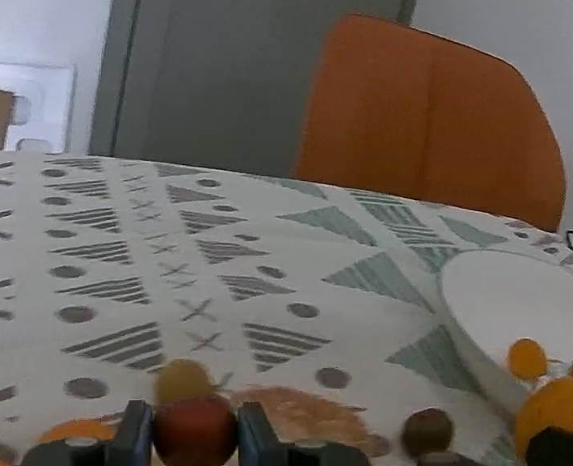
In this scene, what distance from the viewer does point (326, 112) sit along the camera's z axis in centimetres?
73.3

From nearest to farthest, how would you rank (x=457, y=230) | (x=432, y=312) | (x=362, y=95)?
(x=432, y=312)
(x=457, y=230)
(x=362, y=95)

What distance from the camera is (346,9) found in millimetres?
1700

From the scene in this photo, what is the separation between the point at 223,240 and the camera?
397 mm

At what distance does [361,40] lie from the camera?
2.569 ft

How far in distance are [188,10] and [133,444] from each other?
5.266ft

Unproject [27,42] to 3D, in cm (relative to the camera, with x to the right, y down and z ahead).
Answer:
(-68.0, -52.8, 146.2)

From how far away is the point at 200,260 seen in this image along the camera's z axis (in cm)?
36.6

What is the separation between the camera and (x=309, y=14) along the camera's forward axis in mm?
1669

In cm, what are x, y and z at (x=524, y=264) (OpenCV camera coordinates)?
(17.9, 2.1, 42.5)

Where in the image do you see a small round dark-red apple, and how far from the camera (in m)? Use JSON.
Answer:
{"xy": [195, 434], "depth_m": 0.130}

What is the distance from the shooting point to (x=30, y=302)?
279mm

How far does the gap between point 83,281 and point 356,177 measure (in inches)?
20.28

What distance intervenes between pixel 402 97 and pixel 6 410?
0.72 meters

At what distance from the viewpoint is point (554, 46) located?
4.036 ft

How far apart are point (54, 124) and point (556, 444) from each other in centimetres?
160.3

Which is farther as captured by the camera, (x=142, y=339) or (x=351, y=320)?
(x=351, y=320)

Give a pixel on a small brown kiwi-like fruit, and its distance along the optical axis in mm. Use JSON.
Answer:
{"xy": [427, 430], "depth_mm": 260}

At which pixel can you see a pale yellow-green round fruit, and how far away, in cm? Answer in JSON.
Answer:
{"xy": [183, 379], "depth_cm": 24.1}

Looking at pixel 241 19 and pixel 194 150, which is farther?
pixel 194 150
